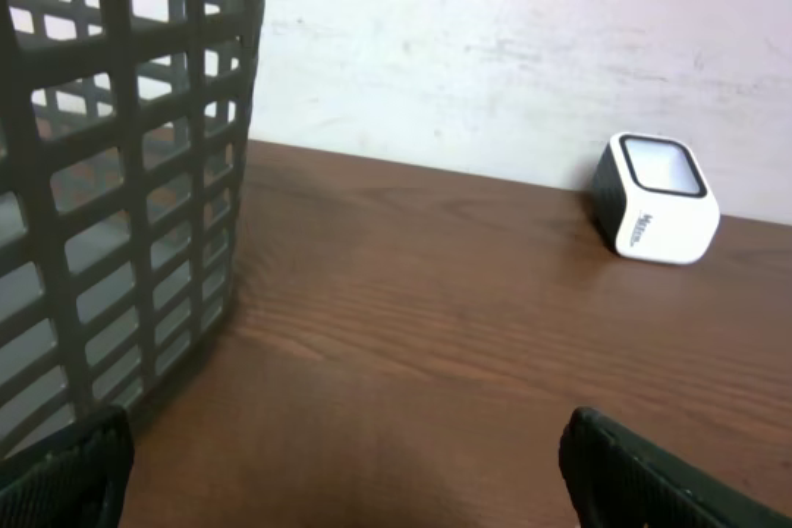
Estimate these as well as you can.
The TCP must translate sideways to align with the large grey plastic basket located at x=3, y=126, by 3.1 in left.
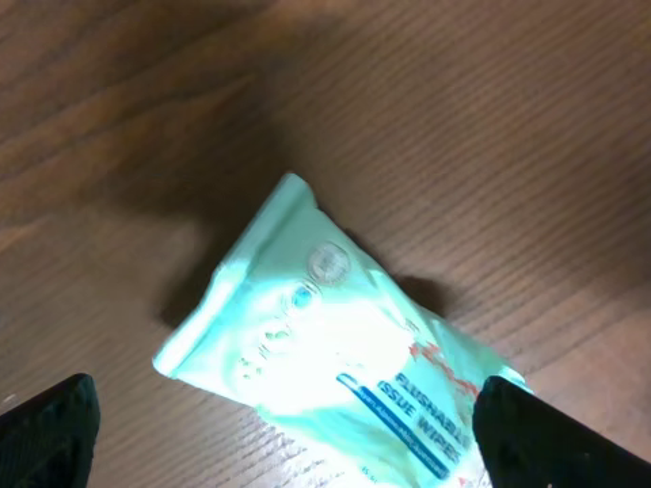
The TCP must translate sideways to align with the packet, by 0.3 in right.
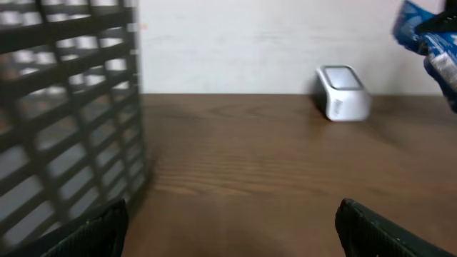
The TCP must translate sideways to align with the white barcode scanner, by 8.8 in right.
